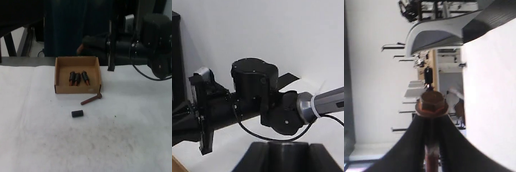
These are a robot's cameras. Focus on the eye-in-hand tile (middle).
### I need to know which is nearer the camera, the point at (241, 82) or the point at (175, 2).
the point at (241, 82)

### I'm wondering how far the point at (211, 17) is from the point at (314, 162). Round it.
125 centimetres

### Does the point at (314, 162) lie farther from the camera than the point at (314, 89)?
no

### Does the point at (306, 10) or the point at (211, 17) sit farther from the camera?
the point at (211, 17)

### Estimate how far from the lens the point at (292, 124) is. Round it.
51 centimetres

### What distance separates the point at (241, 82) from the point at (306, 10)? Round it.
50 centimetres

